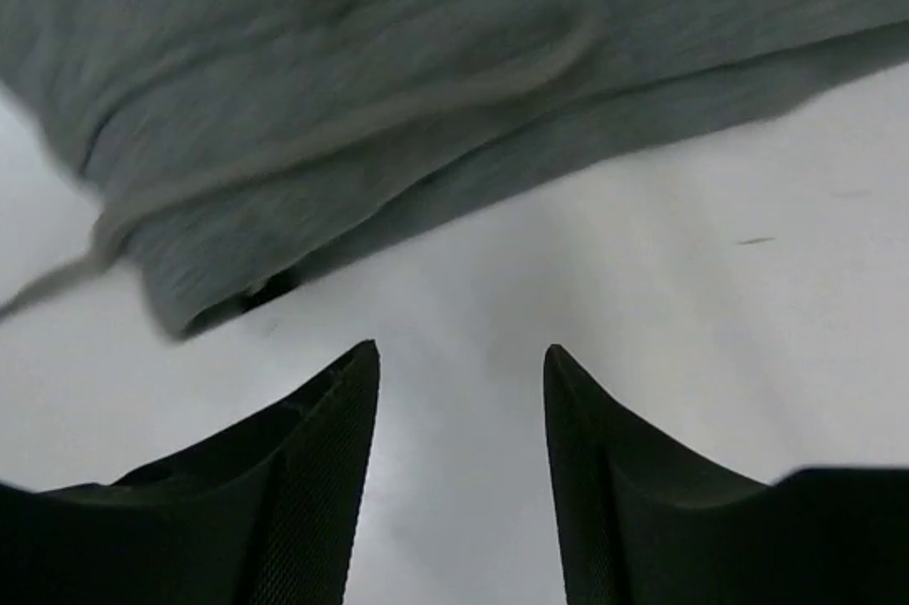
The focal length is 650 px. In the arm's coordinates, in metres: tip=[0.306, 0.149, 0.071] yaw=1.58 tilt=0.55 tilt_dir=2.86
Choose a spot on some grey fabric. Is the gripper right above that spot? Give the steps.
Grey fabric: pixel (180, 24)
Going straight down, the gripper lands at: (434, 269)
Error right in the picture ≈ -0.064 m
Error up in the picture ≈ 0.073 m
Picture right, in the arm's axes = (cos(yaw), sin(yaw)) = (cos(1.58), sin(1.58)) = (-0.009, 1.000)
Picture up, in the arm's axes = (-sin(yaw), cos(yaw)) = (-1.000, -0.009)
Move = error right × picture right + error up × picture up = -0.064 × (-0.009, 1.000) + 0.073 × (-1.000, -0.009) = (-0.072, -0.065) m
Goal = tip + move = (0.306, 0.149) + (-0.072, -0.065) = (0.234, 0.084) m
Distance to move = √((-0.072)² + (-0.065)²) = 0.097 m
Lined up (within 0.02 m)? 0.097 ≥ 0.02, so no
